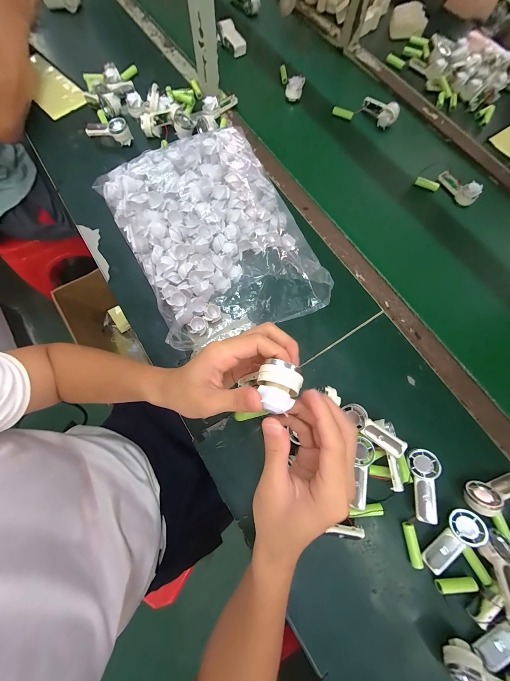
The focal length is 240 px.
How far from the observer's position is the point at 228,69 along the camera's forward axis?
2.174 ft

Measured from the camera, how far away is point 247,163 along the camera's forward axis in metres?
0.425

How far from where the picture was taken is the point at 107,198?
0.446 meters

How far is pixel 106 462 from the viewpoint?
1.217 ft

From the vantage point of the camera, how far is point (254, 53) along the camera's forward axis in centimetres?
65.6

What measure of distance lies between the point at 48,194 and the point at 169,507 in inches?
33.47

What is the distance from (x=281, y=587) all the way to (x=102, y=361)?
1.004ft

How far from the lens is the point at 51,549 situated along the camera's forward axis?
0.233 meters

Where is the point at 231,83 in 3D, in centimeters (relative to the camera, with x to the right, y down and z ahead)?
(-6.4, -71.5, 67.1)

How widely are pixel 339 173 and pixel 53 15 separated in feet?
3.022

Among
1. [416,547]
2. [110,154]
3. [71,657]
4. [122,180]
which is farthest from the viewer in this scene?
[110,154]

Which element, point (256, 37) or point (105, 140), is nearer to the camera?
point (105, 140)

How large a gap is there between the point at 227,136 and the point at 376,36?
2.195ft

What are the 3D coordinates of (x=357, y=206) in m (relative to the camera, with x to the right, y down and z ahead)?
(0.281, -0.367, 0.659)

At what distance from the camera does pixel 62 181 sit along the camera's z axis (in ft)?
1.612

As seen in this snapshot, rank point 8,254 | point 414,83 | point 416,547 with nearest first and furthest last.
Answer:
point 416,547 < point 414,83 < point 8,254

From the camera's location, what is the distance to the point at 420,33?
2.160ft

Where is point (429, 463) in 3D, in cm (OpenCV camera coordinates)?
(24.6, 17.3, 33.9)

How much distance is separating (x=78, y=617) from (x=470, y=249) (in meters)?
0.895

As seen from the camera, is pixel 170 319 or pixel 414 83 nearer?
pixel 170 319

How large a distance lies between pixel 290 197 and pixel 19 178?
0.717 metres

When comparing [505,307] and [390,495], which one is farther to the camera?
[505,307]

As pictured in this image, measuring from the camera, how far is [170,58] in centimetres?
62.6
